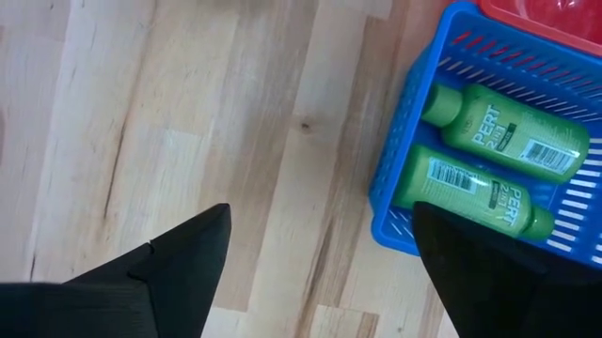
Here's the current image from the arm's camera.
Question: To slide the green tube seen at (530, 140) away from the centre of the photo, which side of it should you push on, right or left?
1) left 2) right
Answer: 1)

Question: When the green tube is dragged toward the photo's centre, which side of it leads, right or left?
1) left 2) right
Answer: 1)

